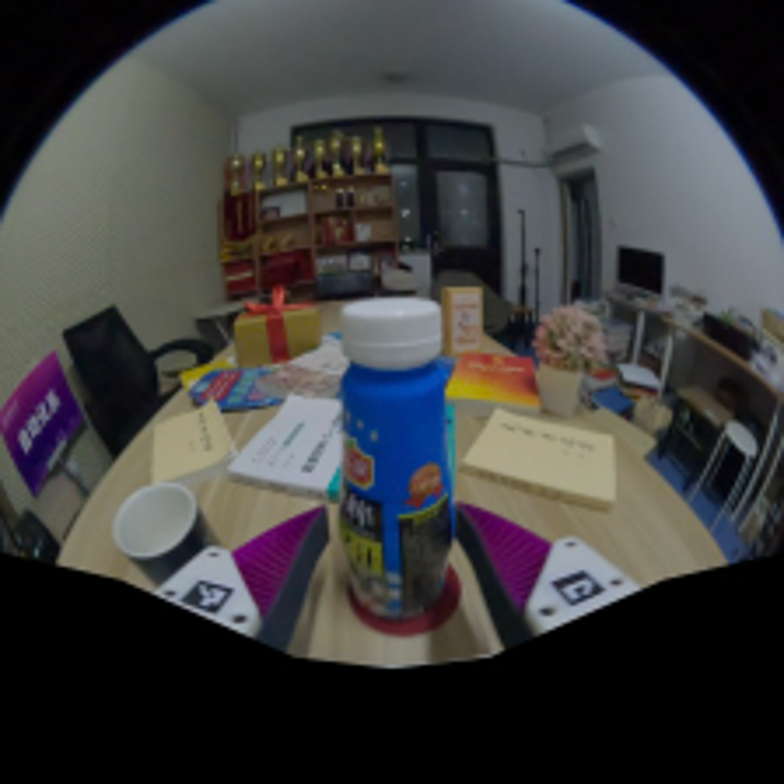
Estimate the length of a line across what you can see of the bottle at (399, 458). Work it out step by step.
Real size ≈ 4.6 cm
Opposite edges: (344, 458), (449, 458)
Size in pixels = 449 - 344 = 105 px
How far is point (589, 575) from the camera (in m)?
0.067
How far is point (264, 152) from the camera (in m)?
2.186
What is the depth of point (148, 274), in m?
1.458
